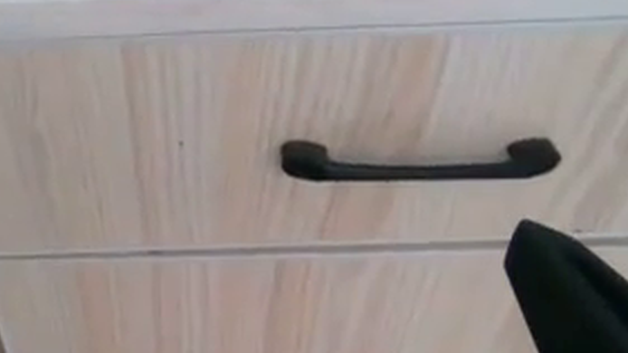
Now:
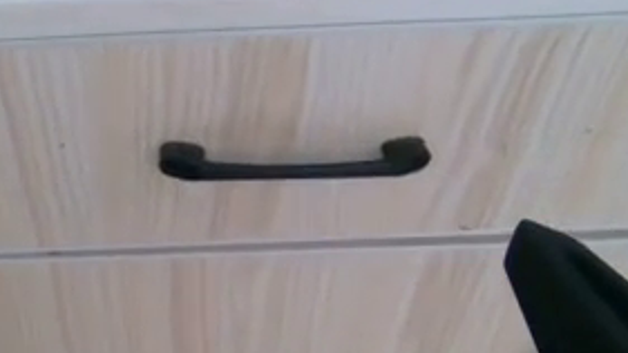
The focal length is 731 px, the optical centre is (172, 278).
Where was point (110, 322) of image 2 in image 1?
[200, 322]
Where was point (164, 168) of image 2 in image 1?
[284, 168]
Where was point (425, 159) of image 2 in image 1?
[553, 162]
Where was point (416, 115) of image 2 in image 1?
[547, 115]
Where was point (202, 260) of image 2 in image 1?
[303, 260]
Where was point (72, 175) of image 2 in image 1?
[187, 173]
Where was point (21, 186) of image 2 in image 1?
[133, 184]
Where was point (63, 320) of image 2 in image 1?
[153, 319]
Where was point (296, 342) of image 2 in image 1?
[384, 344]
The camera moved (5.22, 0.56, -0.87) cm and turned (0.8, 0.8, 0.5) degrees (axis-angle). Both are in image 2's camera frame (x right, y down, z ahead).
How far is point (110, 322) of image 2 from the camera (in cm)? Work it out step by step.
In image 1: (200, 322)
Lens distortion: small
Without the rotation = (200, 322) rotated by (-0.8, -0.8, -0.5) degrees = (190, 332)
Parallax in x = 190 - 110 = 80 px
Pixels from centre = 190 - 172 = 18 px
Depth = (focal length * move right - pixels from centre * move ahead) / parallax = (731 * 5.22 - 18 * (-0.87)) / 80 = (3815.82 - (-15.66)) / 80 = 3831.48 / 80 = 47.9 cm
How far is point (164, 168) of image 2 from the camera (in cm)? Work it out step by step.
In image 1: (284, 168)
Lens distortion: small
Without the rotation = (284, 168) rotated by (-0.8, -0.8, -0.5) degrees = (272, 178)
Parallax in x = 272 - 164 = 108 px
Pixels from centre = 272 - 172 = 100 px
Depth = (focal length * move right - pixels from centre * move ahead) / parallax = (731 * 5.22 - 100 * (-0.87)) / 108 = (3815.82 - (-87)) / 108 = 3902.82 / 108 = 36.1 cm
